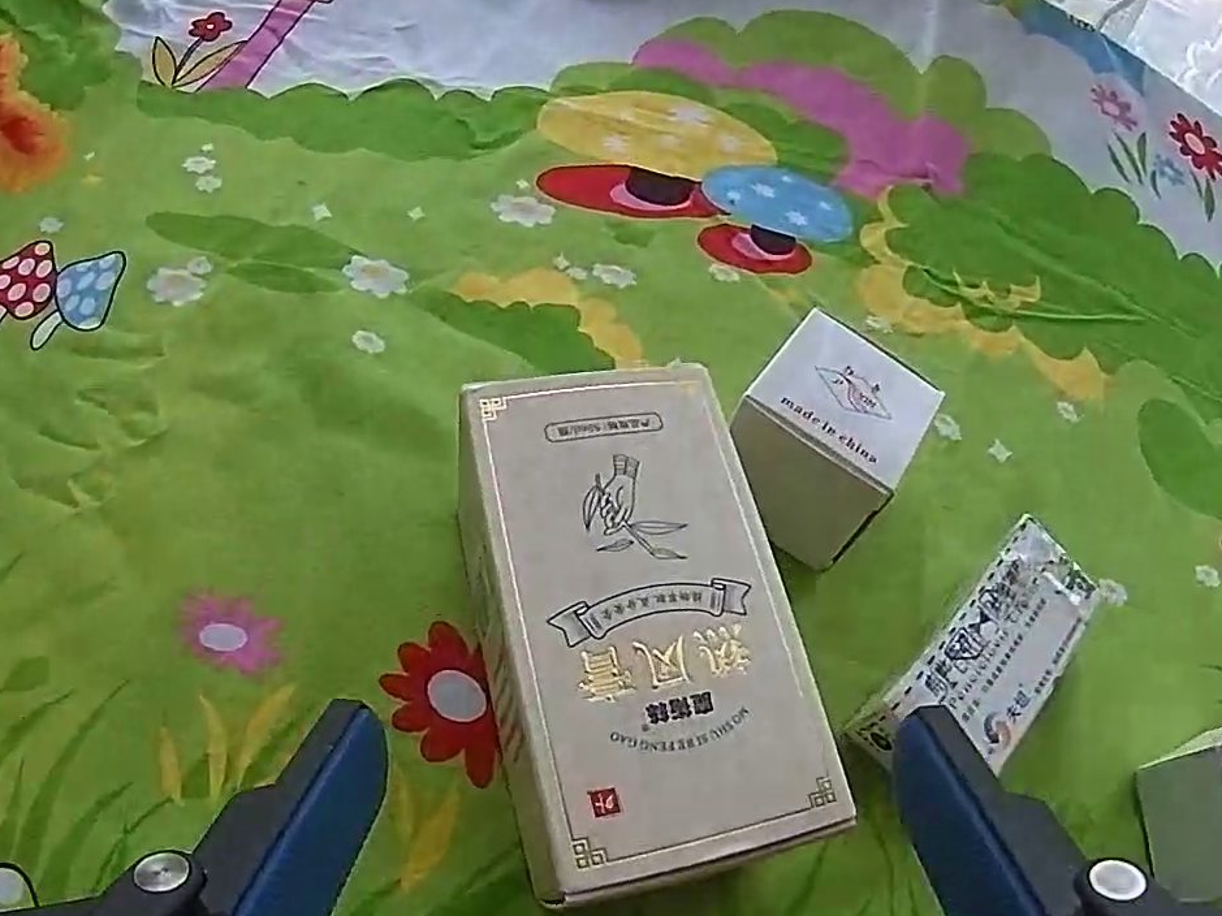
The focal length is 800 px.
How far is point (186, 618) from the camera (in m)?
0.165
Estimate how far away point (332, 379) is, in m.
0.202
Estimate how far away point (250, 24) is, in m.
0.267
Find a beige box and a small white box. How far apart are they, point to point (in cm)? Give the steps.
Beige box: pixel (666, 743), depth ≈ 12.4 cm
Small white box: pixel (833, 420), depth ≈ 17.6 cm
Difference in the image plane ≈ 6.9 cm
Depth difference = 17.6 - 12.4 = 5.2 cm
Straight-line distance = √(difference in the image plane² + depth difference²) = √(6.9² + 5.2²) = 8.6 cm
